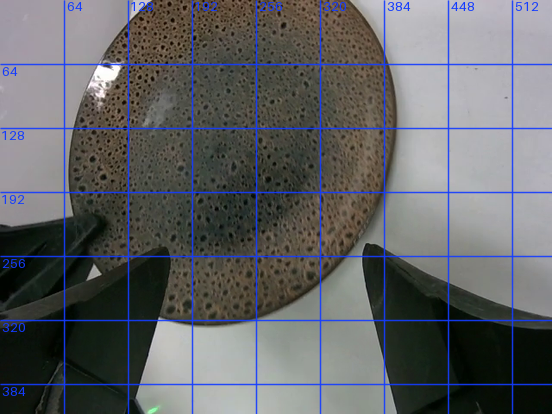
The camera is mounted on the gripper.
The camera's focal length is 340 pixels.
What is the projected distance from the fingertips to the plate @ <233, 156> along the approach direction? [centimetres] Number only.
9.0
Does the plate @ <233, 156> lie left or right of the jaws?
left
